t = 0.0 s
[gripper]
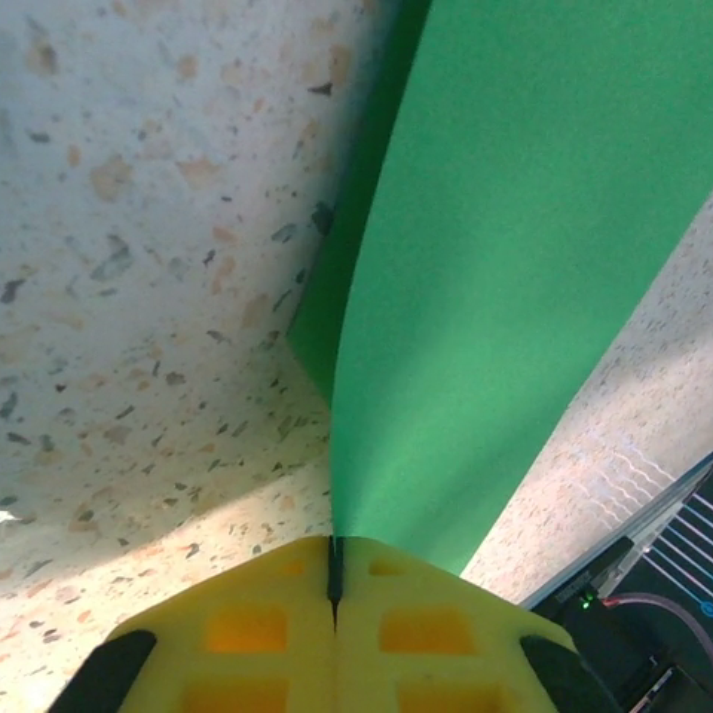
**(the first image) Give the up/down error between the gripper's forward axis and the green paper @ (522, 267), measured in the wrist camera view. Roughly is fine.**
Up: 0.04 metres.

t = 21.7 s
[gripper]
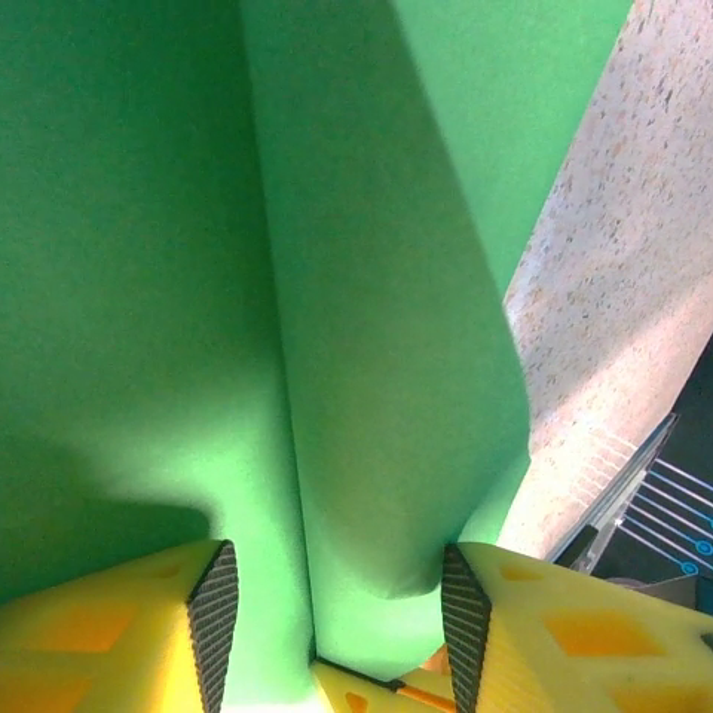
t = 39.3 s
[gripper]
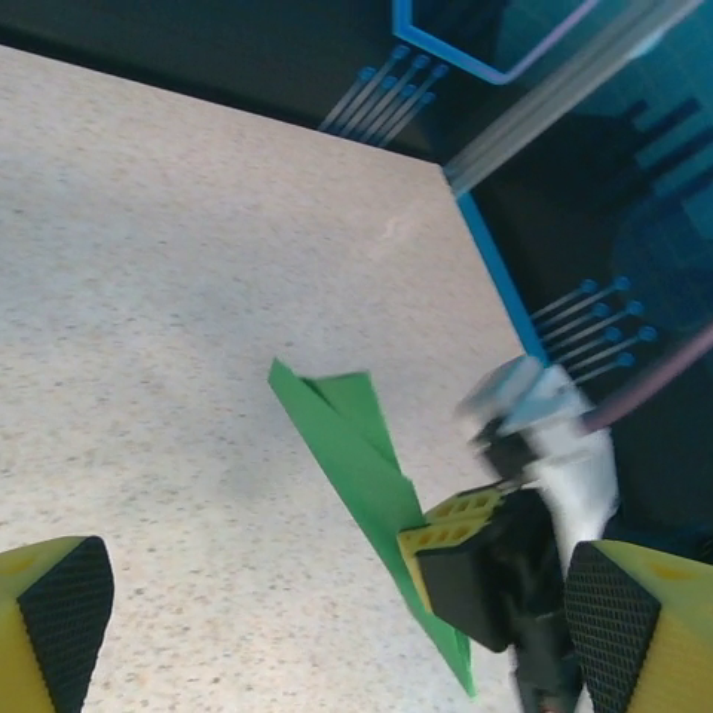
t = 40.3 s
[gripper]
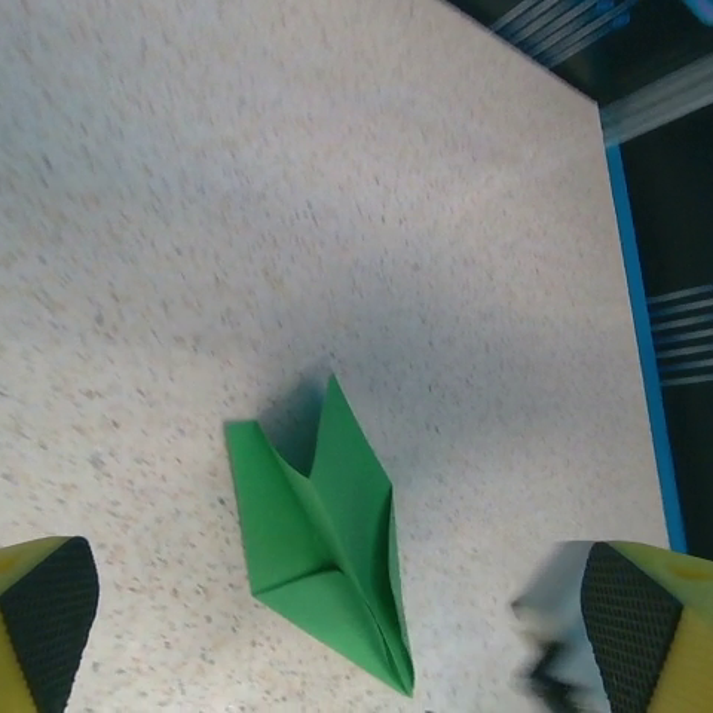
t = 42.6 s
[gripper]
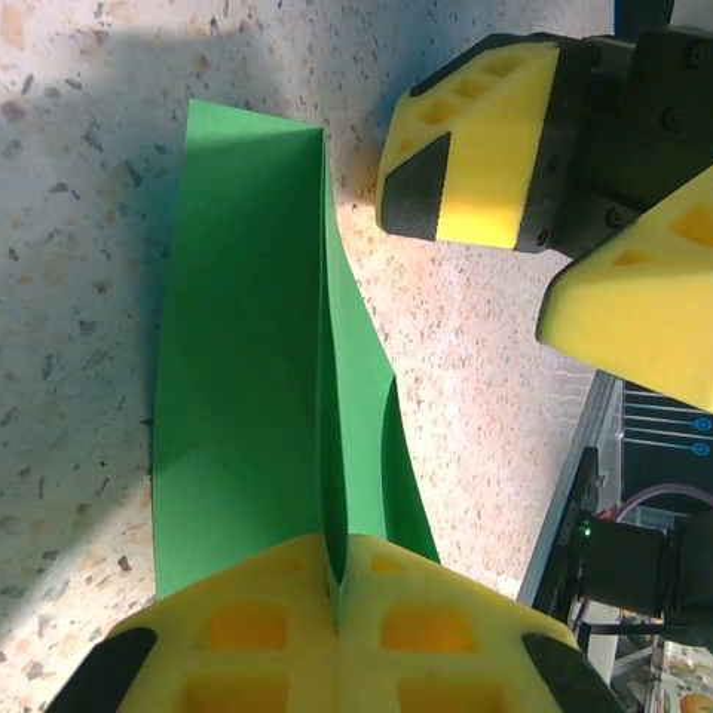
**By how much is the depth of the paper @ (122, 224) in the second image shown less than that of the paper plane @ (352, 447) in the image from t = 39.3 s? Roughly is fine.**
0.25 metres.

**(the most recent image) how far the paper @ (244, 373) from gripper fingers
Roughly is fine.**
Approx. 0.04 metres.

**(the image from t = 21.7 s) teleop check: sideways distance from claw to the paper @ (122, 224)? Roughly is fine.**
Left: 0.02 metres.

